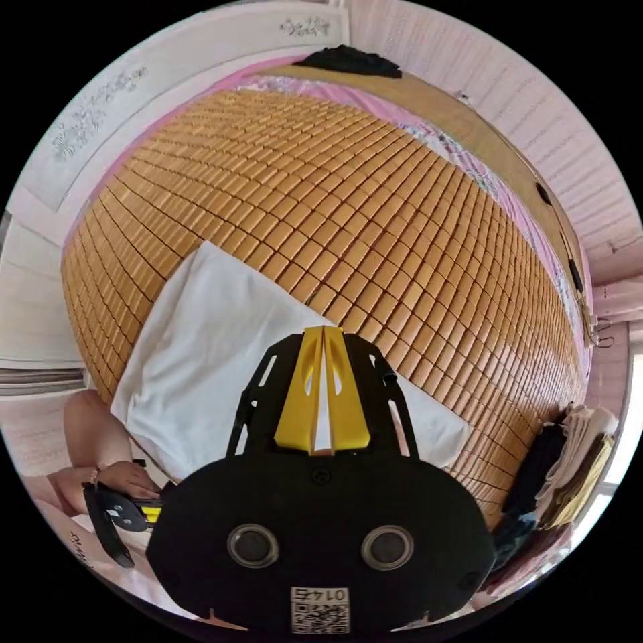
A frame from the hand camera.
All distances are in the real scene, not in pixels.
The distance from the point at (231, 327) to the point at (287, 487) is 207 millimetres.
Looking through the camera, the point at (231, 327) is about 215 millimetres away.
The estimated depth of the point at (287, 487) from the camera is 40 millimetres.
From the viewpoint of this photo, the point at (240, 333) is 216 millimetres away.
